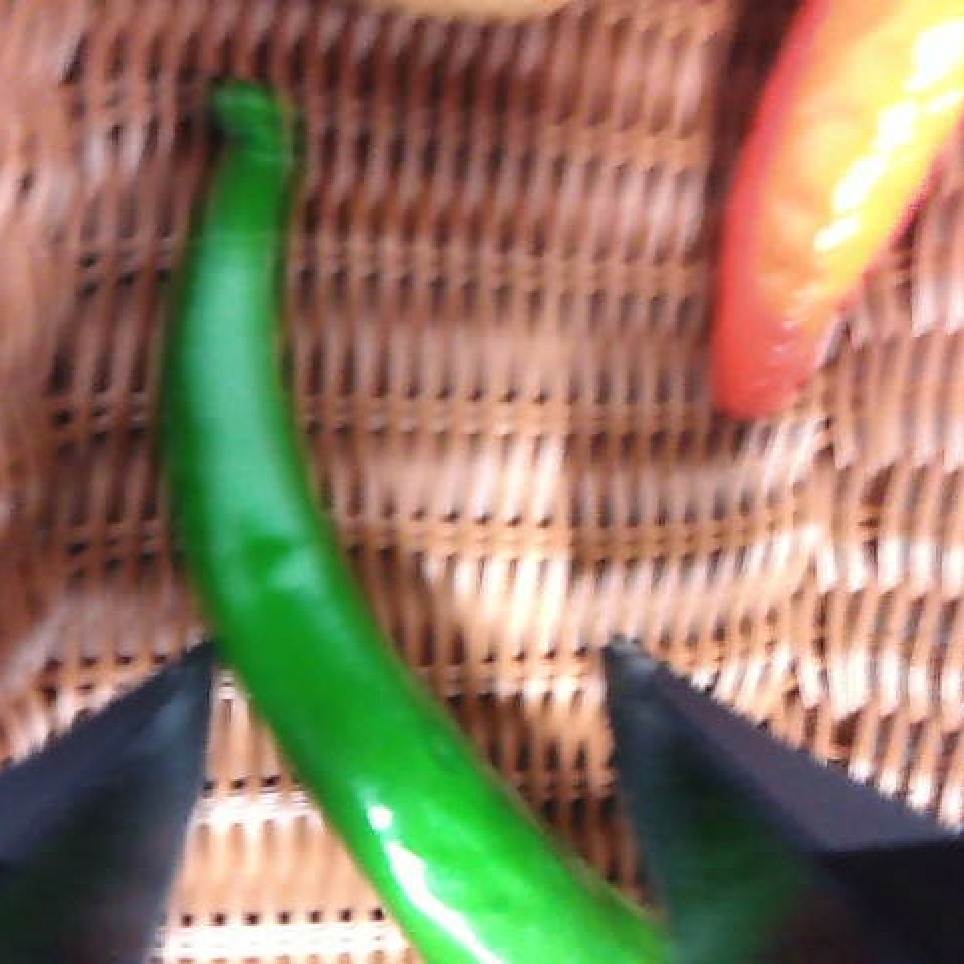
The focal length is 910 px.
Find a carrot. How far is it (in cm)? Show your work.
Position in the image: (838, 181)
Edges: (750, 127), (906, 223)
Apparent size = sqrt((906 - 750)**2 + (223 - 127)**2) = 183 px
True size ~ 2.7 cm
Distance from the camera = focal length * true size / apparent size = 910 * 2.7 / 183 = 13.4 cm
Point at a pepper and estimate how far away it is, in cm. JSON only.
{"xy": [280, 605], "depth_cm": 12.8}
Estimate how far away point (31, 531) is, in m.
0.14
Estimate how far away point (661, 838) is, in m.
0.09
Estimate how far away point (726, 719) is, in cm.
9.3
